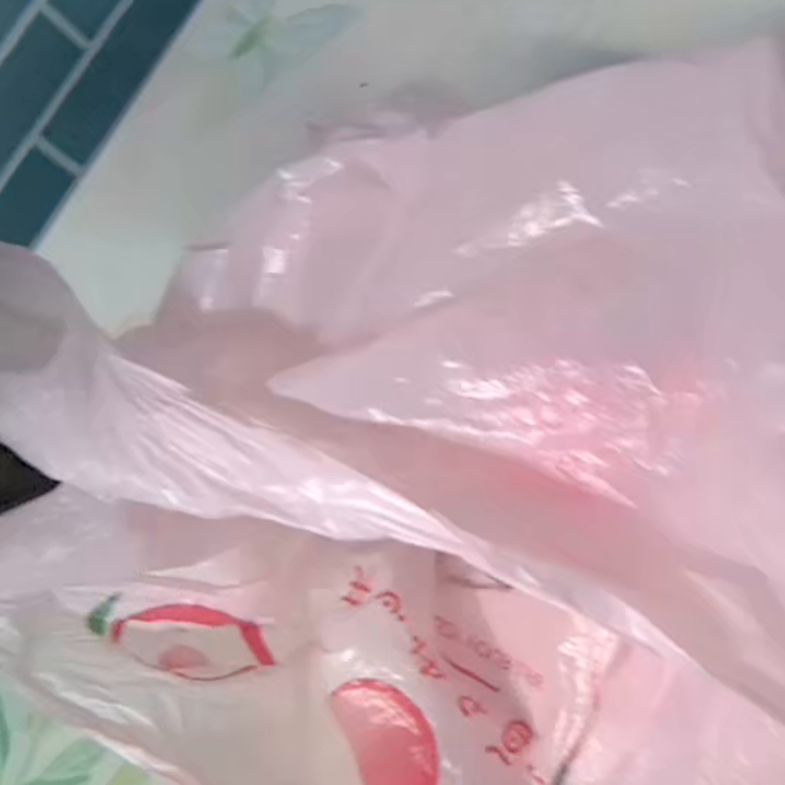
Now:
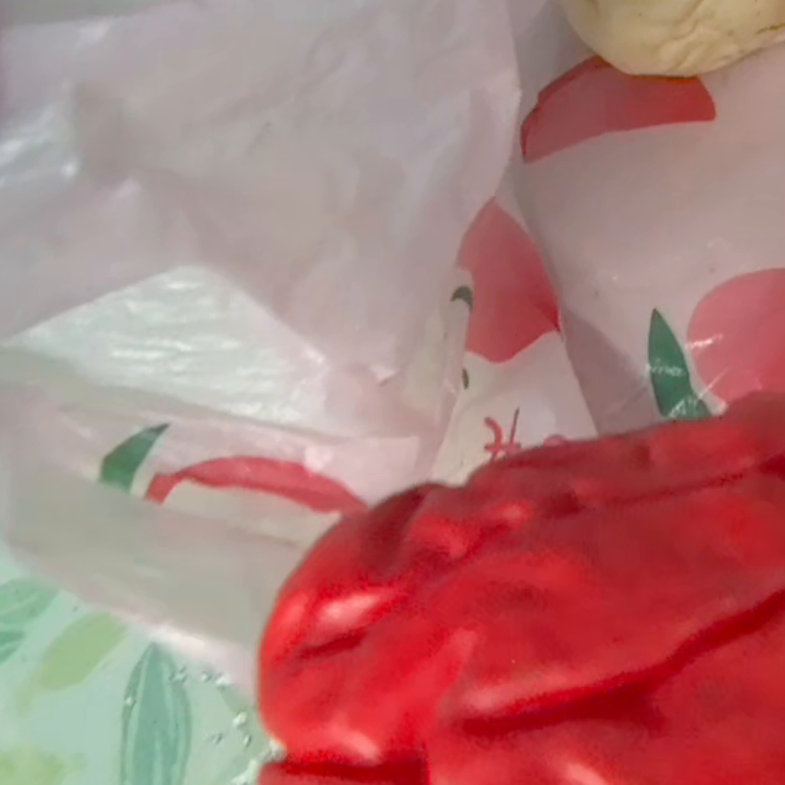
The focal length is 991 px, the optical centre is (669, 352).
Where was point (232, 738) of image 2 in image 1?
out of view
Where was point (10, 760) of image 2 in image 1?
out of view
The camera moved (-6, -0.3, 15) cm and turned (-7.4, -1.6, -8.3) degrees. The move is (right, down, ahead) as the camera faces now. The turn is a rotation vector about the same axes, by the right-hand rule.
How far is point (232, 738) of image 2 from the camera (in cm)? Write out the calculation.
Match in image 1: out of view, so can't triangulate
Depth by eye ~ 27.5 cm
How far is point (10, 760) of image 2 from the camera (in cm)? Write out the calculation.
Match in image 1: out of view, so can't triangulate
Depth by eye ~ 29.1 cm
